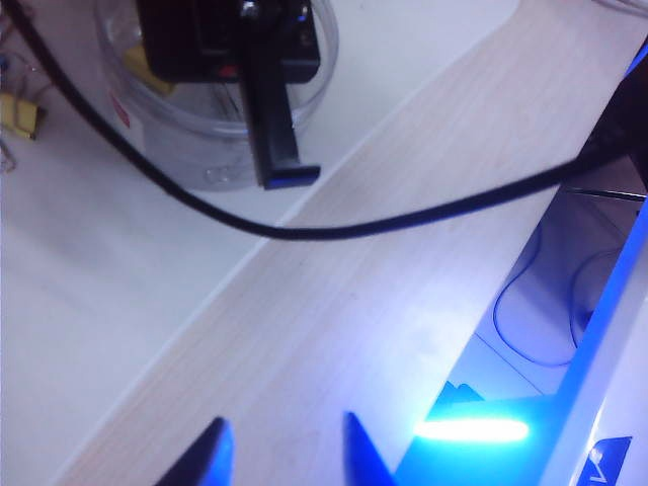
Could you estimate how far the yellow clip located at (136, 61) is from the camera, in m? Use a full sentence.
From where the picture was taken, the yellow clip located at (136, 61) is about 0.152 meters away.
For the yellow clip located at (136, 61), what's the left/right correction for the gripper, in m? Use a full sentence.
Lining my fingers up with the yellow clip located at (136, 61) takes a sideways move of 0.056 meters left.
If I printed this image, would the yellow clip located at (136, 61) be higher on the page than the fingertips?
Yes.
